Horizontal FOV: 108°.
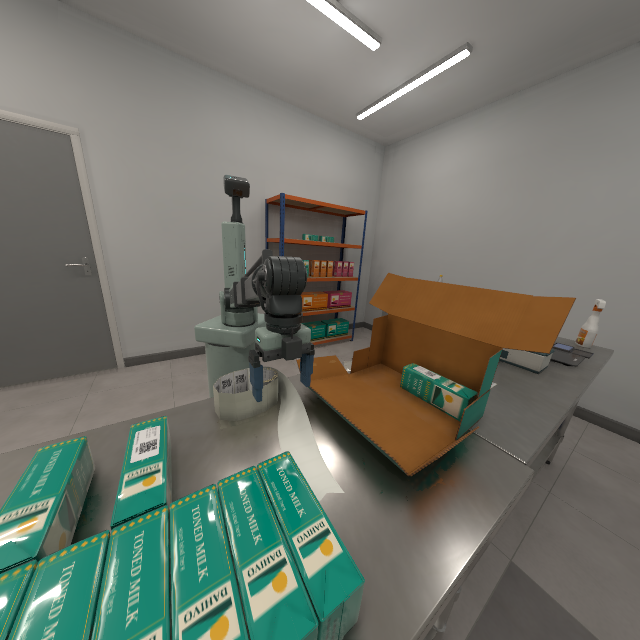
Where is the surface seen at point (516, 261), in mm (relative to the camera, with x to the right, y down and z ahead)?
(1947, -580, 2293)

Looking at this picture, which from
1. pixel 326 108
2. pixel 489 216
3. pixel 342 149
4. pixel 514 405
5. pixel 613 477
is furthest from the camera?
pixel 342 149

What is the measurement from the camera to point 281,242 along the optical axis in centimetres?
245.6

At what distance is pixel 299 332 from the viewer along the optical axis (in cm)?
42.6

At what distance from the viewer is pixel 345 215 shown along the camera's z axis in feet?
10.901

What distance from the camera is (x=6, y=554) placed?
0.850ft

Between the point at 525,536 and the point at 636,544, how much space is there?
0.537m

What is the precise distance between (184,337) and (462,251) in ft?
10.949

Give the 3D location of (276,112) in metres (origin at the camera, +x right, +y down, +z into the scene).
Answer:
(-0.471, -2.249, 2.509)

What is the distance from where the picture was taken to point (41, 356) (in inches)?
79.54

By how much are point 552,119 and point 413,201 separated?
4.471 ft

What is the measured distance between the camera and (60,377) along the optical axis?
2129 mm

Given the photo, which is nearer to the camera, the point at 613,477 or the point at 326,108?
the point at 613,477

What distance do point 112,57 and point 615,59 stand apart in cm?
377.5

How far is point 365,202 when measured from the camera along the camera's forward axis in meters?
3.483

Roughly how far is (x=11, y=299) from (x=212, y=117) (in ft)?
7.577

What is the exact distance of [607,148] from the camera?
176.9 cm

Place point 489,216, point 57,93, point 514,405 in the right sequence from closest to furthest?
point 514,405 < point 57,93 < point 489,216

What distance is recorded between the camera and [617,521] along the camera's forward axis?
1.218 metres

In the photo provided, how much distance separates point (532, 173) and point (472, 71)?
3.348 ft

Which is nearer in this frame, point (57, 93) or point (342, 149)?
point (57, 93)

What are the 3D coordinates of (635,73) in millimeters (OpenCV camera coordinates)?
(2229, -1742, 1635)

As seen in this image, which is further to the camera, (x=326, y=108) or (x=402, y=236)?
(x=402, y=236)
